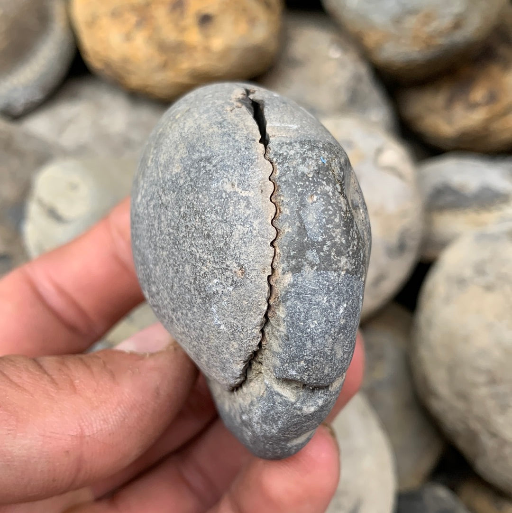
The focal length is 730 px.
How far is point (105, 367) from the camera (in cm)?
17.8
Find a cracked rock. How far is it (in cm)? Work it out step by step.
Position in the image: (254, 255)
Edges: (219, 86), (293, 452)
Size in pixels = sqrt((293 - 219)^2 + (452 - 86)^2) = 373 px
Real size ≈ 7.8 cm
Depth = focal length * real size / size in pixels = 730 * 7.8 / 373 = 15.3 cm
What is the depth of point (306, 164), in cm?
15.0
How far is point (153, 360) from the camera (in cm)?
18.6
